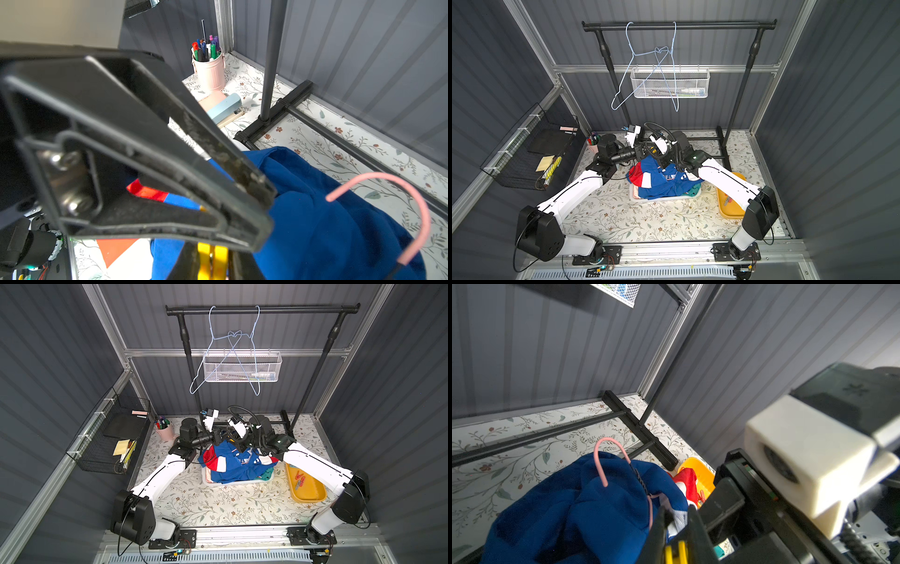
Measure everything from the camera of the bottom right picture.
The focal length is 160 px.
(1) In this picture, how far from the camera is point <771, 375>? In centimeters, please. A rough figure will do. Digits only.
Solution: 60
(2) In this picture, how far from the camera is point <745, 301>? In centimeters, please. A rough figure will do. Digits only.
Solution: 58
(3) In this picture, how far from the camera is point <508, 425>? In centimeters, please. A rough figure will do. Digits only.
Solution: 37
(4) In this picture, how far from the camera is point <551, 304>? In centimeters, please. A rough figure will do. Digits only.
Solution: 34
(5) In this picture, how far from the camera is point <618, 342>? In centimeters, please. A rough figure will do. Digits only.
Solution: 54
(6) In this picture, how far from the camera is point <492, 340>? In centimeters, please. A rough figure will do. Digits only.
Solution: 31
